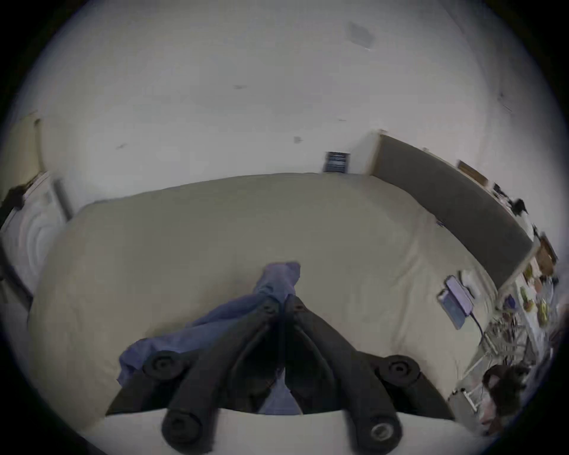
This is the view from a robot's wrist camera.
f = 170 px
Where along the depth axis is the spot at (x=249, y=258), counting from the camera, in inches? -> 16.5
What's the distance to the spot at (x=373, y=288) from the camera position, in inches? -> 14.8
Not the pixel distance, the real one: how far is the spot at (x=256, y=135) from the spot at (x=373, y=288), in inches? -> 33.2
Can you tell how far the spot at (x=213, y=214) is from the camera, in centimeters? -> 55.4
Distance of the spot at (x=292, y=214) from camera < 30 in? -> Yes.
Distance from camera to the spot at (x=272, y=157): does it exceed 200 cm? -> No.
